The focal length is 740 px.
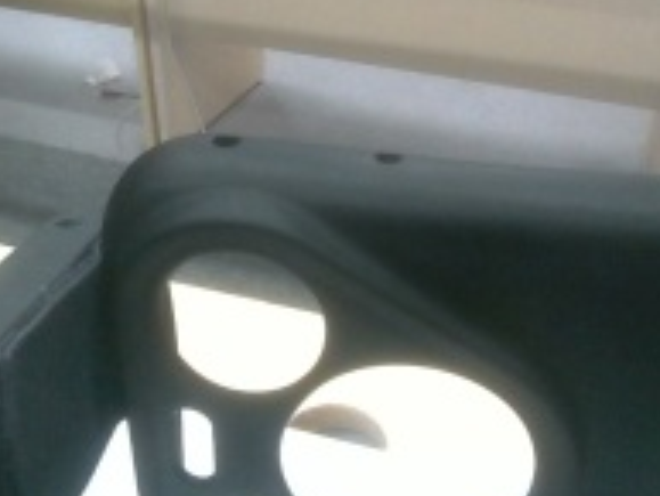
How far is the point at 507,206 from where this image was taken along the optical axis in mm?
77

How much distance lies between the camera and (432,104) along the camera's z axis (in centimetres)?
219.4

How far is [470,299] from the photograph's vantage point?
0.08m

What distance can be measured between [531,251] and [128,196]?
0.145ft

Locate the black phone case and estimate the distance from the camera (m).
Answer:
(466,340), 0.081 m

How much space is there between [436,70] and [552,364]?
1538mm

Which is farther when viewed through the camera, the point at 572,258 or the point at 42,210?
the point at 42,210

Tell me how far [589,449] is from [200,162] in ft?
0.18

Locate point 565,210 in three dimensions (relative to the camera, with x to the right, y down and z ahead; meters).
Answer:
(0.025, -0.004, 0.077)

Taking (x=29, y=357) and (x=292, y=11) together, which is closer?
(x=29, y=357)

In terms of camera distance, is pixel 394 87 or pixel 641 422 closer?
pixel 641 422

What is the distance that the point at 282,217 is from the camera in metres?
0.08

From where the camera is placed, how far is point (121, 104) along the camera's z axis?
2.12 meters

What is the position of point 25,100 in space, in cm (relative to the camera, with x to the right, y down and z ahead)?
(-86.0, -41.9, 212.0)

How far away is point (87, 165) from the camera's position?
1.83 m

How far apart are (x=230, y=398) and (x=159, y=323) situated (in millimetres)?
12

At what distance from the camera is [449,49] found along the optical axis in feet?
4.96

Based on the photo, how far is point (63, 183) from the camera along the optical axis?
1772 mm
